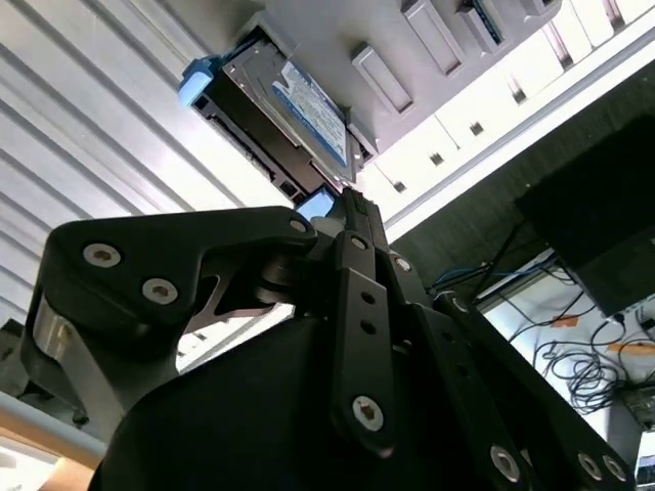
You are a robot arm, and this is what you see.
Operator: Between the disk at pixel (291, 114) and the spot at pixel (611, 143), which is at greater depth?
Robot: The spot at pixel (611, 143)
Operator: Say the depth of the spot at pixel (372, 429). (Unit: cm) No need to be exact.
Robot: 6cm
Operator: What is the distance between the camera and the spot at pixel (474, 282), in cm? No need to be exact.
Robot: 132cm
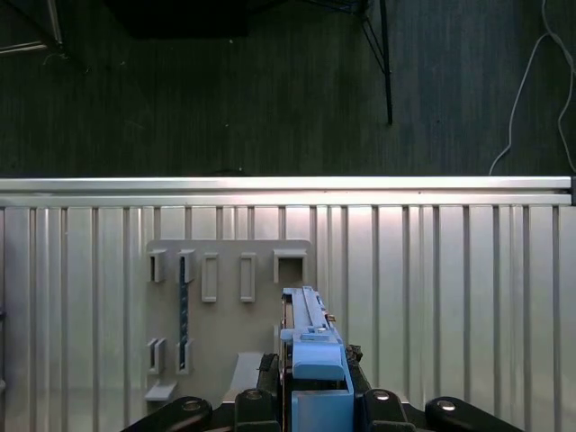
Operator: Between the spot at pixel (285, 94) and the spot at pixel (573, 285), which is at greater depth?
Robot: The spot at pixel (285, 94)
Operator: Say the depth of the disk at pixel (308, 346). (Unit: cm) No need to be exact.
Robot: 14cm
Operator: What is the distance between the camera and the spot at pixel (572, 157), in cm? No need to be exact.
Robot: 129cm
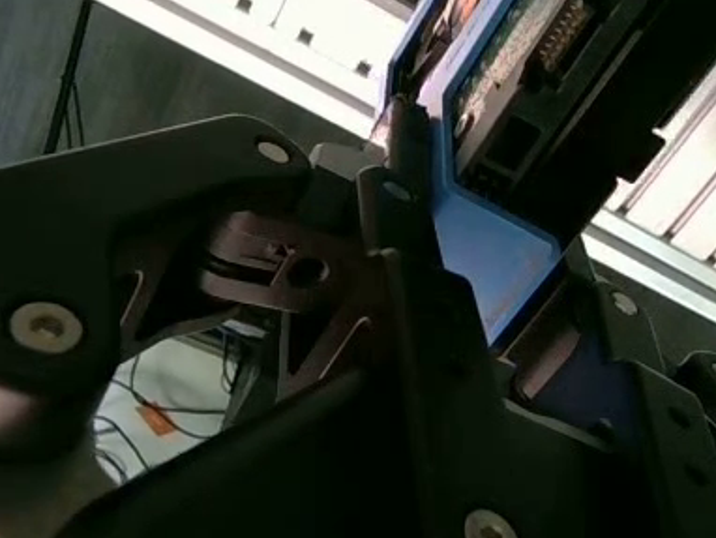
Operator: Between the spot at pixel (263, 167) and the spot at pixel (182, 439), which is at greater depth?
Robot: The spot at pixel (182, 439)
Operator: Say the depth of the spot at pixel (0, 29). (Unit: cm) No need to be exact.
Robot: 129cm
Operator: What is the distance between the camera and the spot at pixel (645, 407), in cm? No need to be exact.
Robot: 10cm
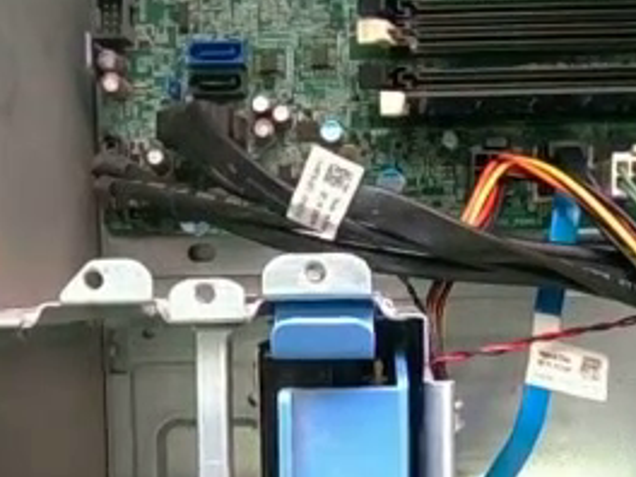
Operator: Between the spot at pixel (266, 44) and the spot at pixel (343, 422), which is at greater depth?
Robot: The spot at pixel (266, 44)
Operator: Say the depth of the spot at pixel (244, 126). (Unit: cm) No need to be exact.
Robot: 29cm
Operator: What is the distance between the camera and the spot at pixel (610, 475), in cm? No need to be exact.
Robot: 30cm
